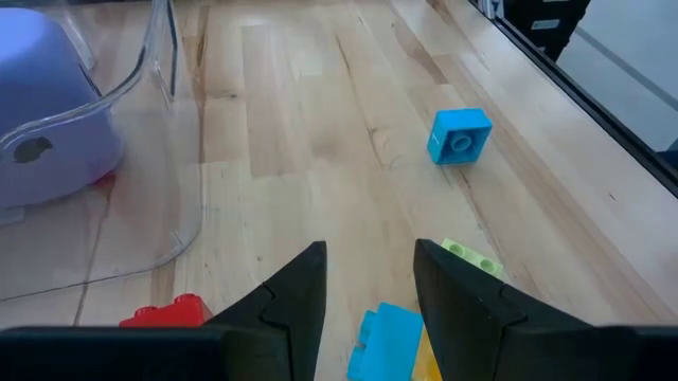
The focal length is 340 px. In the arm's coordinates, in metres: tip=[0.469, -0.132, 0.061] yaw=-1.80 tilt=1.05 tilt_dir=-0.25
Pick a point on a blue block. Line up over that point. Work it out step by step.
Blue block: at (387, 339)
Spot straight below the gripper: (361, 311)
Error right in the picture ≈ 0.009 m
Error up in the picture ≈ -0.013 m
Picture right, in the arm's axes = (cos(yaw), sin(yaw)) = (cos(-1.80), sin(-1.80)) = (-0.227, -0.974)
Picture up, in the arm's axes = (-sin(yaw), cos(yaw)) = (0.974, -0.227)
Move = error right × picture right + error up × picture up = 0.009 × (-0.227, -0.974) + (-0.013) × (0.974, -0.227) = (-0.015, -0.006) m
Target = tip + move = (0.469, -0.132) + (-0.015, -0.006) = (0.454, -0.138) m
Length of the move = √((-0.015)² + (-0.006)²) = 0.016 m
Already lined up (within 0.02 m)? 0.016 < 0.02, so yes
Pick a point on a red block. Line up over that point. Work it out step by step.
Red block: at (171, 311)
Spot straight below the gripper: (361, 311)
Error right in the picture ≈ -0.079 m
Error up in the picture ≈ -0.003 m
Picture right, in the arm's axes = (cos(yaw), sin(yaw)) = (cos(-1.80), sin(-1.80)) = (-0.227, -0.974)
Picture up, in the arm's axes = (-sin(yaw), cos(yaw)) = (0.974, -0.227)
Move = error right × picture right + error up × picture up = -0.079 × (-0.227, -0.974) + (-0.003) × (0.974, -0.227) = (0.015, 0.078) m
Target = tip + move = (0.469, -0.132) + (0.015, 0.078) = (0.484, -0.054) m
Length of the move = √(0.015² + 0.078²) = 0.079 m
Already lined up (within 0.02 m)? 0.079 ≥ 0.02, so no
